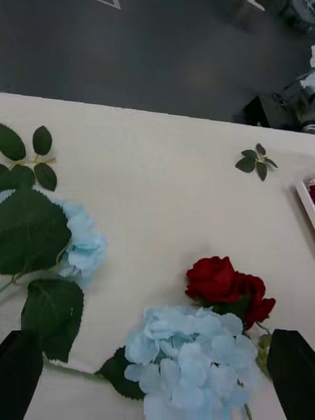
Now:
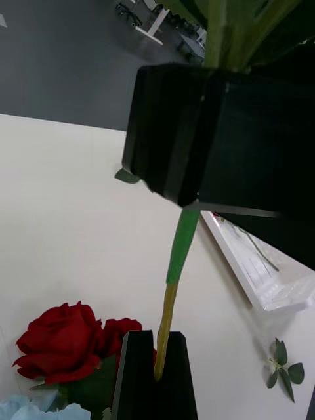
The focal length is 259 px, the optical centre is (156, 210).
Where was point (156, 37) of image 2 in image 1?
[257, 3]
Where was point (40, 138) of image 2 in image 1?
[185, 132]
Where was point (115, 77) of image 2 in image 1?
[210, 53]
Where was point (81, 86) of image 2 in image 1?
[178, 64]
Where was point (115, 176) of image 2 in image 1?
[236, 166]
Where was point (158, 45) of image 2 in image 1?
[259, 12]
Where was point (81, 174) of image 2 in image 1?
[212, 162]
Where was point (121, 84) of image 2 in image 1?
[216, 60]
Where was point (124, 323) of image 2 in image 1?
[251, 278]
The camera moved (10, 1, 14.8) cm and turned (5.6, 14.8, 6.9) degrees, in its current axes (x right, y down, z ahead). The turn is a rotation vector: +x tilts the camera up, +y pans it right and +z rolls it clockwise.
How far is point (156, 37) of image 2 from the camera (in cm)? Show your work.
Match in image 1: (257, 3)
Lens distortion: too large to triangulate
Estimated depth ≈ 434.5 cm
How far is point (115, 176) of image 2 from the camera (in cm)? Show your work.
Match in image 1: (236, 166)
Lens distortion: small
Without the rotation = (236, 166) rotated by (-5.6, -14.8, -6.9) degrees = (162, 188)
Parallax in x = 162 - 115 = 47 px
Pixels from centre = 162 - 156 = 6 px
Depth = (focal length · move right - pixels from centre · move ahead) / parallax = (259 · 10 - 6 · 14.8) / 47 = (2590 - 88.8) / 47 = 2501.2 / 47 = 53.2 cm
